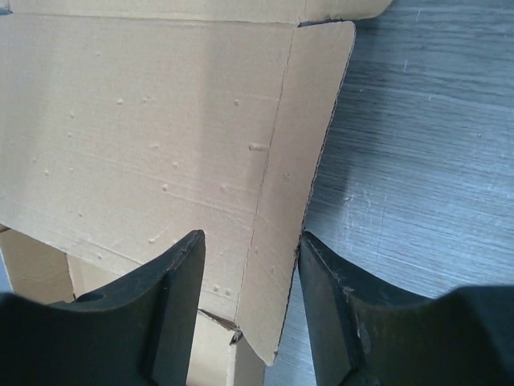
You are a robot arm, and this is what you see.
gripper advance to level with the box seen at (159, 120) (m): 0.08
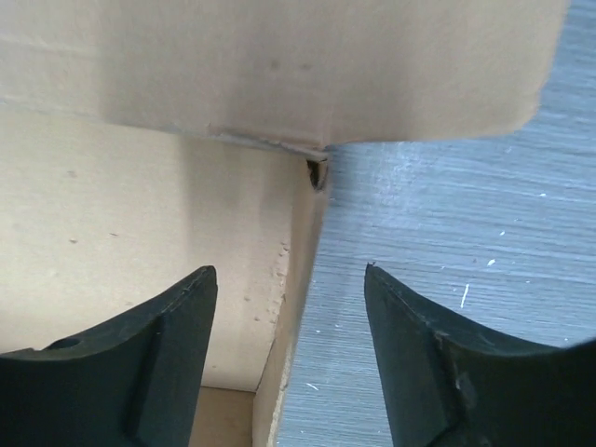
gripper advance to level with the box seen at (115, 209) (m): 0.04
